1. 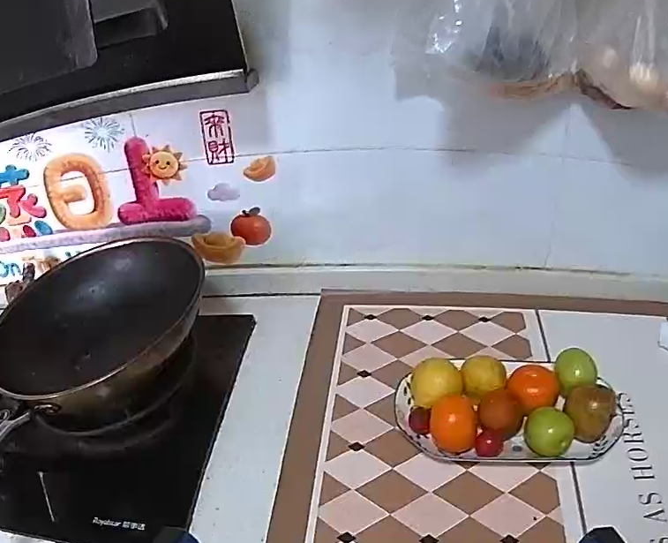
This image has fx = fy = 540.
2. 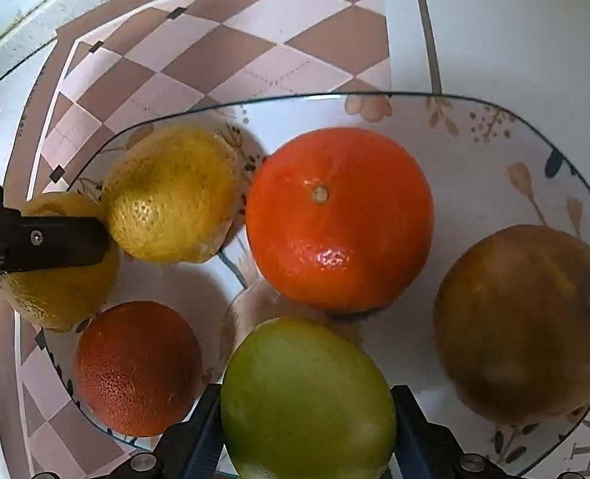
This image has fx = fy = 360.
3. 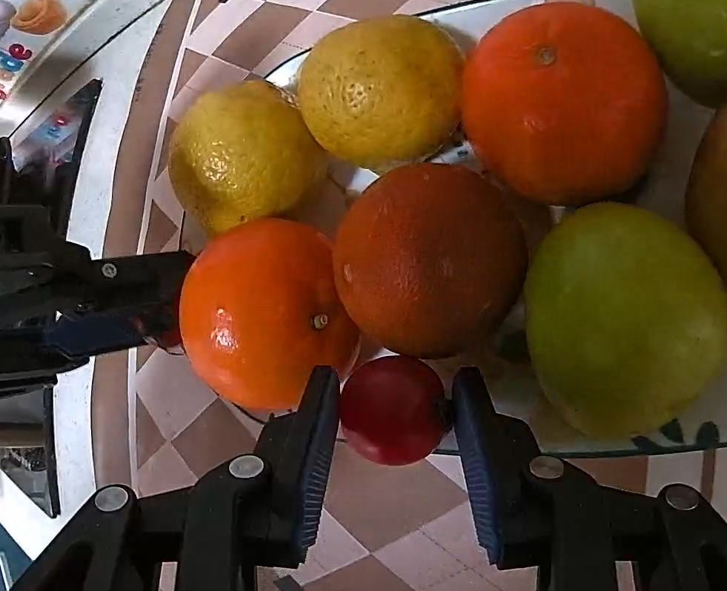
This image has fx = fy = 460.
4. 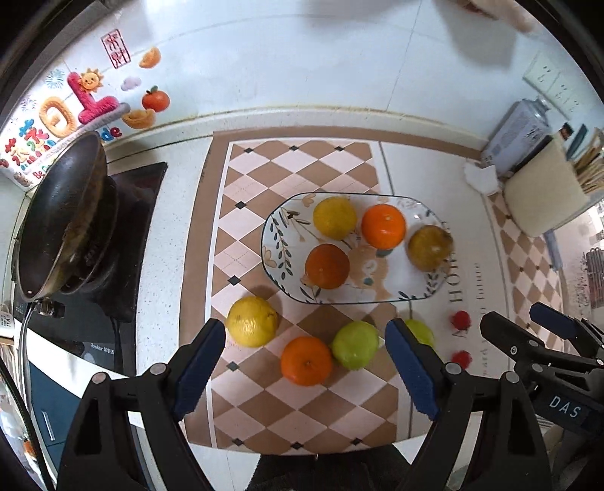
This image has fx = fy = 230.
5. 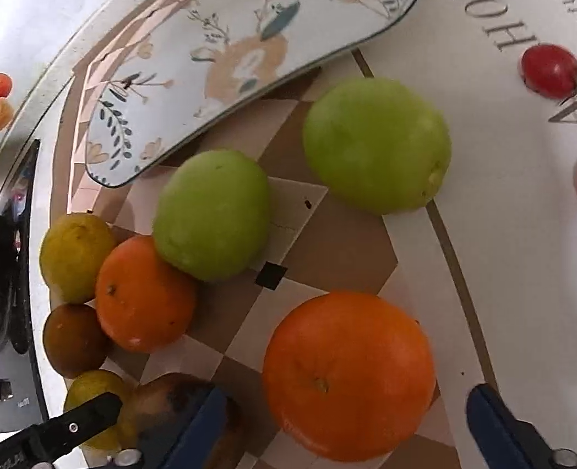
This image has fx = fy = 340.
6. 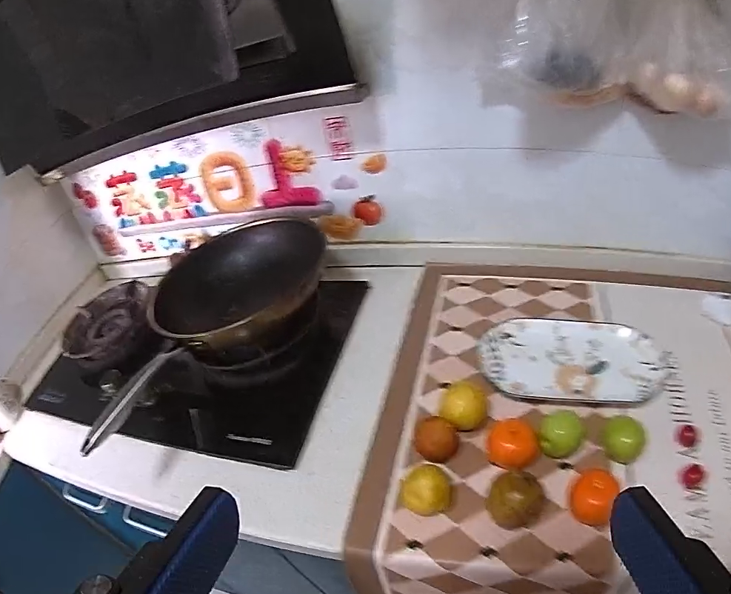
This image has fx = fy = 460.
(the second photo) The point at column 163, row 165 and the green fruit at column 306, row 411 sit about 4 inches from each other.
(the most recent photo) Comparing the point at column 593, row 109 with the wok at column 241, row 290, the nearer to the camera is the point at column 593, row 109.
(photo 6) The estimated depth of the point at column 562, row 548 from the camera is 16 inches.
